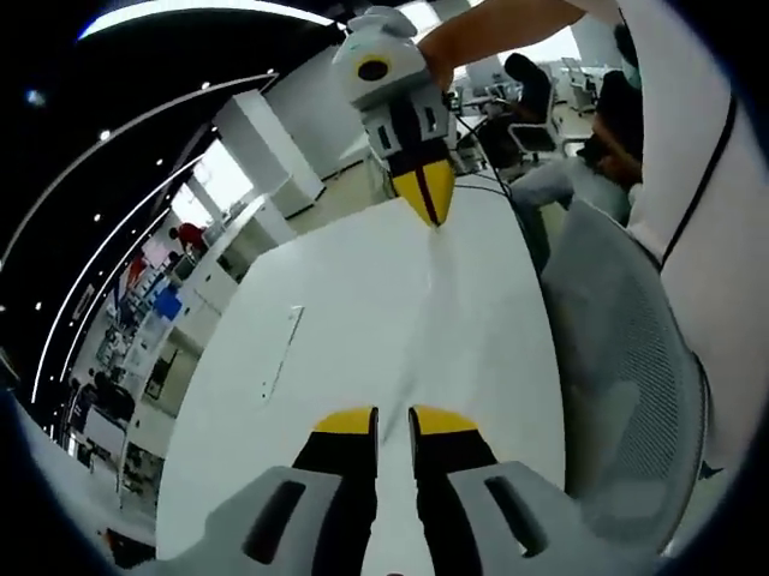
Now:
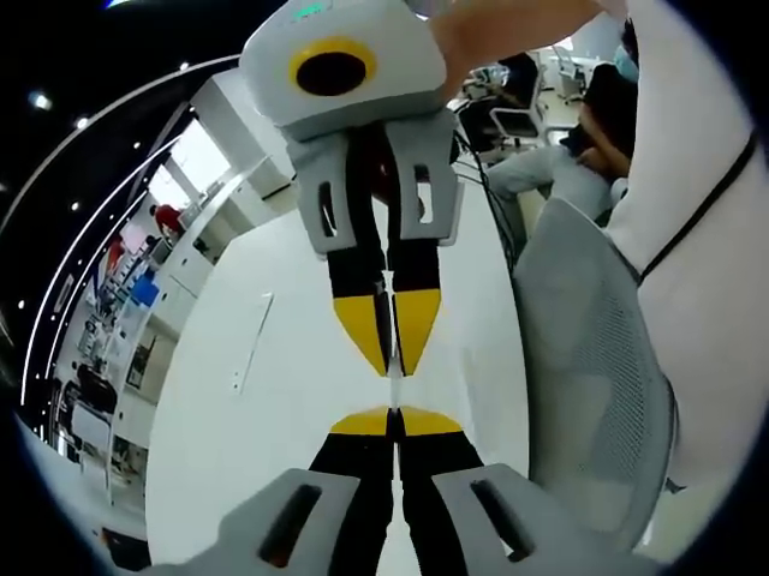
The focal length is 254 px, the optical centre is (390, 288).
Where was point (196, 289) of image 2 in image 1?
[220, 306]
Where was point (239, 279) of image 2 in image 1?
[267, 293]
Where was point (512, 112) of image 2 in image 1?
[529, 127]
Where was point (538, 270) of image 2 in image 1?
[566, 273]
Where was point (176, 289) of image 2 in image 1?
[199, 305]
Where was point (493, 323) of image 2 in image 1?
[525, 327]
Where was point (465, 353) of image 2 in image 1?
[499, 357]
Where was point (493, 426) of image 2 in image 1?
[528, 427]
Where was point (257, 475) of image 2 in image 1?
hidden
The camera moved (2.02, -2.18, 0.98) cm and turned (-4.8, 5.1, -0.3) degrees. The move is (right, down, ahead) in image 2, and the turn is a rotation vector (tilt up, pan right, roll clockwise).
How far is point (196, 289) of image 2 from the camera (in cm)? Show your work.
Same point in image 1: (220, 306)
Lens distortion: too large to triangulate
Estimated depth ≈ 198.7 cm
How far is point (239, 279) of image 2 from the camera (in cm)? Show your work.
Same point in image 1: (267, 293)
Lens distortion: too large to triangulate
Estimated depth ≈ 81.6 cm
